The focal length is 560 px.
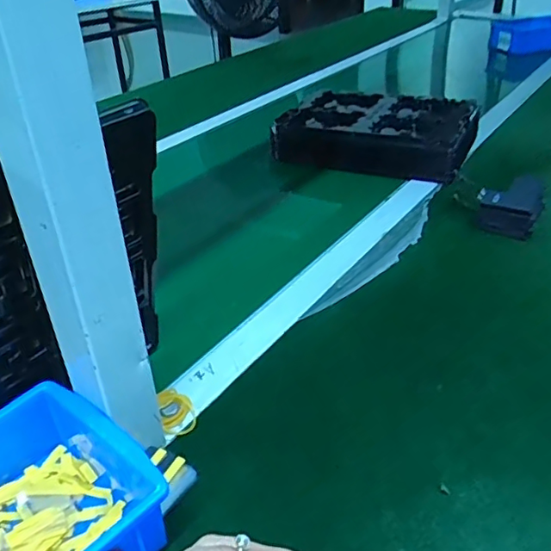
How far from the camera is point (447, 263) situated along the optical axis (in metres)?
0.633

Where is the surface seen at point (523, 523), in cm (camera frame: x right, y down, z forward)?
(16.3, 16.3, 36.6)

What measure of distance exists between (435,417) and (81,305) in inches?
11.24

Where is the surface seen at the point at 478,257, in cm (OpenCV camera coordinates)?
(23.4, -2.0, 64.1)

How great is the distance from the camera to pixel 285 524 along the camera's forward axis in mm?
374

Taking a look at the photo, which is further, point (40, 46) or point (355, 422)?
point (355, 422)

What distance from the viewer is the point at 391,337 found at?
51.7 cm

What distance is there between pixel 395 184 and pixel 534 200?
7.68 inches

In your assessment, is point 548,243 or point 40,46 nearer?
point 40,46

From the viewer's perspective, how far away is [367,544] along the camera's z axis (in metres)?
0.361

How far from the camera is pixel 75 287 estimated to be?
31.1 cm

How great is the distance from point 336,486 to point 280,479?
0.041 metres

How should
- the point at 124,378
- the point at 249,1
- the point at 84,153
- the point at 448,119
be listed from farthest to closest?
the point at 249,1 → the point at 448,119 → the point at 124,378 → the point at 84,153

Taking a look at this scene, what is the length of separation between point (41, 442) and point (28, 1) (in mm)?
299

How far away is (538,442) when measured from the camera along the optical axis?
0.426 metres

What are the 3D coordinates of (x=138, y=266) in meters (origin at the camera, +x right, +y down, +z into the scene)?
(-0.110, -0.007, 0.445)

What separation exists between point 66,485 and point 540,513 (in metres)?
0.324

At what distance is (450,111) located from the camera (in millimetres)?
866

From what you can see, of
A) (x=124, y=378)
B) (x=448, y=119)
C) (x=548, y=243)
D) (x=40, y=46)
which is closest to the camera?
(x=40, y=46)

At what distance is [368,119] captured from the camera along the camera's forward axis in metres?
0.862

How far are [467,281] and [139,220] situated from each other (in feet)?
1.200

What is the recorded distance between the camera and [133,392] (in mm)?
387
